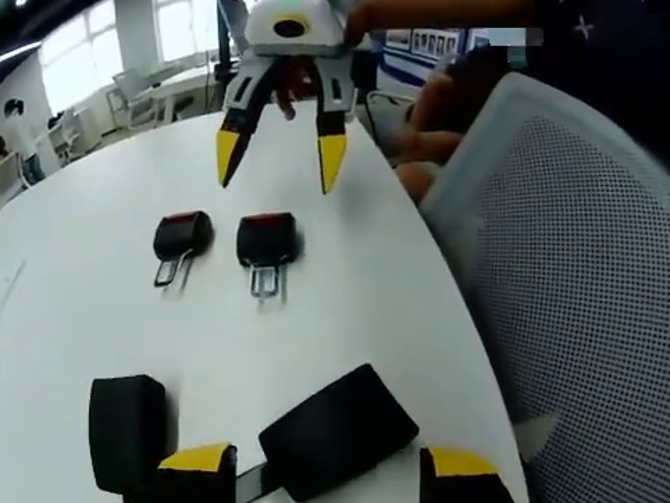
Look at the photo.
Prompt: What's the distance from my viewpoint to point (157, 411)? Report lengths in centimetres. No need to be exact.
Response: 14 cm

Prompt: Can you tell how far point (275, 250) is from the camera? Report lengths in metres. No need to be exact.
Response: 0.23 m

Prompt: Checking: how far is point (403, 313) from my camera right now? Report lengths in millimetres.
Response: 213 mm

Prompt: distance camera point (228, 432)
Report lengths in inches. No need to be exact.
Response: 6 in

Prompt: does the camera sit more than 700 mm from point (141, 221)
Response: no

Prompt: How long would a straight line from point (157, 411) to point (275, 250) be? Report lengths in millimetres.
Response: 150 mm

